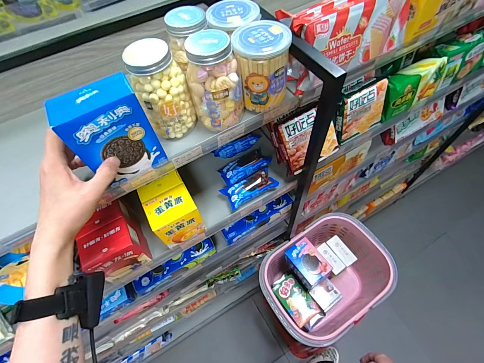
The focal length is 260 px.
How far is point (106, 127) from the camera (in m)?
0.329
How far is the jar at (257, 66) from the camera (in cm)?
42.0
